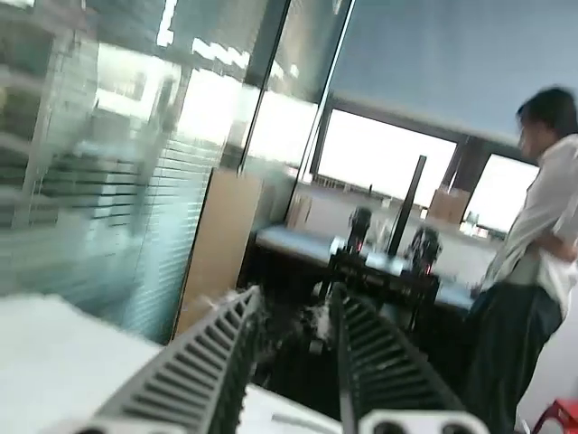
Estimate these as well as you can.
Q: Need the farther of point (x=475, y=55) and point (x=127, y=310) from the camera.
A: point (x=475, y=55)
Q: Depth of point (x=214, y=120) from the viewer? Use m.
A: 1.27 m
Q: What's farther from the viewpoint: point (x=507, y=100) or point (x=222, y=185)?
A: point (x=507, y=100)
Q: Please report the distance between the lens and point (x=412, y=28). Use m.
A: 2.28 m
Q: Guess how far point (x=276, y=192) is from the lens. Use m.
A: 1.93 m
